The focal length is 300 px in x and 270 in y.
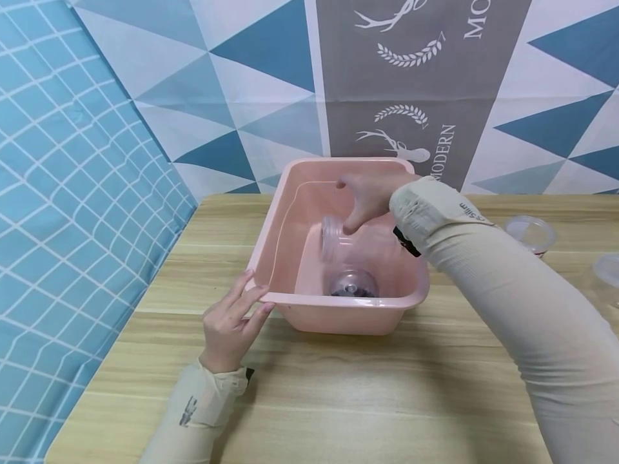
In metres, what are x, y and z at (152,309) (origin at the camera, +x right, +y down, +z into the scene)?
(-0.280, 0.155, 0.569)

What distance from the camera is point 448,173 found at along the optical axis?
0.632 metres

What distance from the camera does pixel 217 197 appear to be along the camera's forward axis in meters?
0.795

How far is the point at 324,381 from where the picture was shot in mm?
440

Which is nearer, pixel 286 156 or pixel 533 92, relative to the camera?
pixel 533 92

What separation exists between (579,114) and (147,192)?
0.841 meters

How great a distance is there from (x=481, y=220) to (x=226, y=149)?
59.2 centimetres

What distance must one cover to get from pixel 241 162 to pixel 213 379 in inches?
20.31

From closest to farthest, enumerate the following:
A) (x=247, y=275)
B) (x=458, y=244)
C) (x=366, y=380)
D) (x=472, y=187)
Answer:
(x=458, y=244) < (x=247, y=275) < (x=366, y=380) < (x=472, y=187)

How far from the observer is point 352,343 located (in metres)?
0.474

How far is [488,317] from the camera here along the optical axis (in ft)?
0.703

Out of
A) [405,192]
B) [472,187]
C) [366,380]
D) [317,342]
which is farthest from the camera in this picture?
[472,187]

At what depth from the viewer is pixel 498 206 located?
0.637 metres

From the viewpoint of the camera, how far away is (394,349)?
0.459 m

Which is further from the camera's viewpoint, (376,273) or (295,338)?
(376,273)

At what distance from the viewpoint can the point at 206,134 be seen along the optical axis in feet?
2.132

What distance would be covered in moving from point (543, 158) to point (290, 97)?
52.3 centimetres

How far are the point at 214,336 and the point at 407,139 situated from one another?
0.510 m

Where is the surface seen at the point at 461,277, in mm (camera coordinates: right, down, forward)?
(123, 40, 231)

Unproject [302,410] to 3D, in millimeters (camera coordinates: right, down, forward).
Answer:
(-9, 276, 419)

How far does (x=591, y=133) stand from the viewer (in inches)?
20.06

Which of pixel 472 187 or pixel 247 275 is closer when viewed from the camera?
pixel 247 275

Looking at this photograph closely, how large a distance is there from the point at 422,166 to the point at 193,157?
51.4 cm
